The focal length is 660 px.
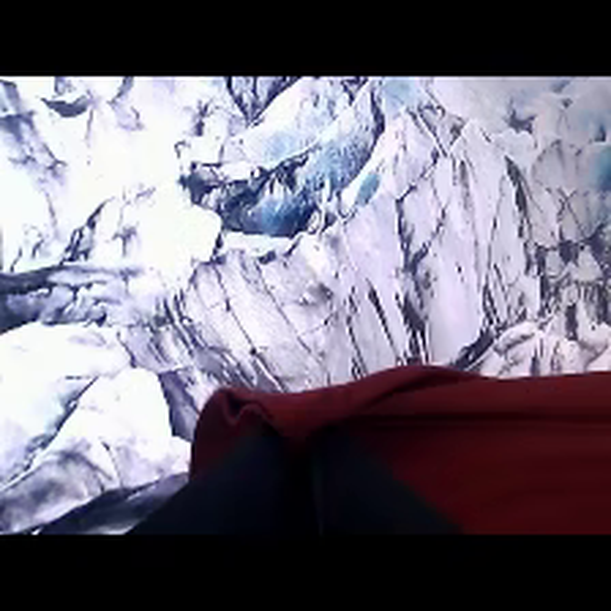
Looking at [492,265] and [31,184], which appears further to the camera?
[492,265]

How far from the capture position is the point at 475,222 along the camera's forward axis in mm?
343

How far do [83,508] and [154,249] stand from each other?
0.343 ft

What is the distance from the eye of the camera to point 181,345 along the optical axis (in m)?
0.268

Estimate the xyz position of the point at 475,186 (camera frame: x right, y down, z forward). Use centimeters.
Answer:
(10.0, -6.8, 34.3)

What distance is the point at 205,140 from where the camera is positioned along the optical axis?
27.2 cm

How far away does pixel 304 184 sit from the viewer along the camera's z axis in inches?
11.58

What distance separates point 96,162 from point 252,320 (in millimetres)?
90

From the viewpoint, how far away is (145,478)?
0.863 ft

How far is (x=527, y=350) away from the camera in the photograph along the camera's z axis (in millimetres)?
360

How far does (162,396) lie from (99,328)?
0.037 meters

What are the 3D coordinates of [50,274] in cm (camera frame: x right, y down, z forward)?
(-8.8, -1.6, 24.4)

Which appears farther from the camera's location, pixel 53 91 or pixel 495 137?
pixel 495 137

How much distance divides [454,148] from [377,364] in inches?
4.67

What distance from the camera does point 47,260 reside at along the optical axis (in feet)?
0.798

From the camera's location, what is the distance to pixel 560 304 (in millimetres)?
372

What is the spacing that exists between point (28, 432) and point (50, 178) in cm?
9.4

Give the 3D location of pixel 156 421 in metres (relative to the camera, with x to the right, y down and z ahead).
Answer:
(-0.052, 0.042, 0.264)

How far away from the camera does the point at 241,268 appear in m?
0.280

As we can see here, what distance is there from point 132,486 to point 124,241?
97mm
